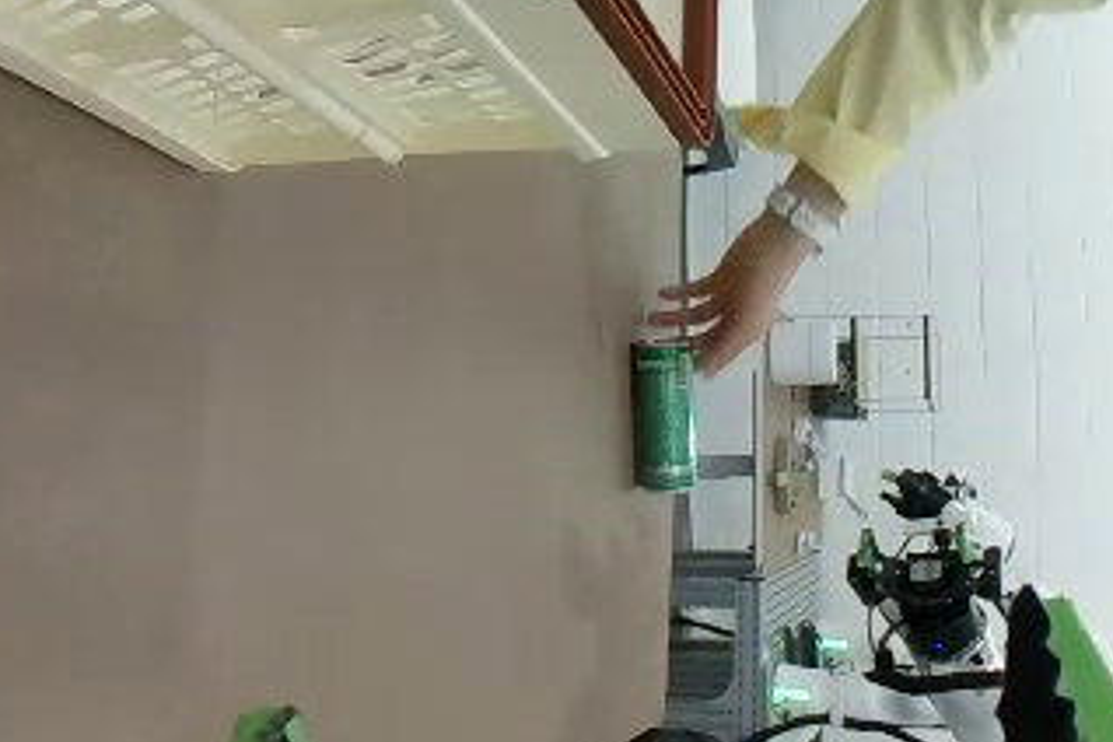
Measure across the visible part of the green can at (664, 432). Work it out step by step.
Actual size ≈ 13.0 cm
Endpoints: (661, 343), (667, 490)
Size in pixels = sqrt((667 - 661)^2 + (490 - 343)^2) = 147 px
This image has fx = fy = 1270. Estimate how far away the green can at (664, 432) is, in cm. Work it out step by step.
Distance = focal length * actual size / size in pixels = 1270 * 13.0 / 147 = 112.3 cm
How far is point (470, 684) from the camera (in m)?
0.735
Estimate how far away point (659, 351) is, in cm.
108.6
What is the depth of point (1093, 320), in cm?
410.7
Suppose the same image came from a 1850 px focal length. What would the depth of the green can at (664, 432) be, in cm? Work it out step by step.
Distance = focal length * actual size / size in pixels = 1850 * 13.0 / 147 = 163.6 cm
